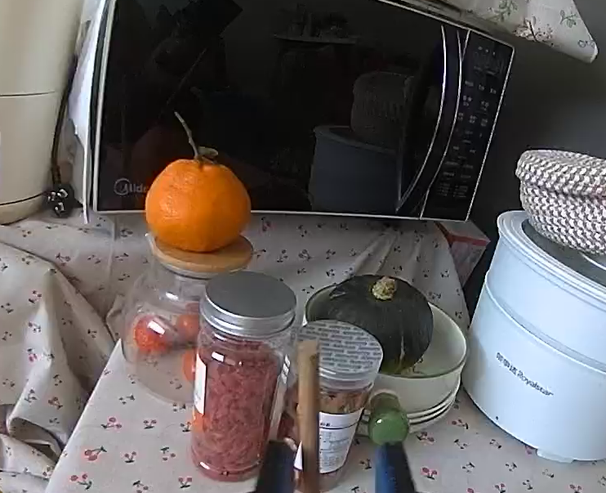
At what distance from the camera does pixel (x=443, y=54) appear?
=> 51.0cm or so.
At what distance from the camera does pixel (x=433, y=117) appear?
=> 53.9cm or so.
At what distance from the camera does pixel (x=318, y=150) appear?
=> 51.4cm or so.
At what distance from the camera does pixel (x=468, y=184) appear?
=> 60.0cm or so.
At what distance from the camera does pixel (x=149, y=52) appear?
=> 40.7cm or so.
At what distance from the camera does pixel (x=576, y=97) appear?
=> 64.8cm or so.
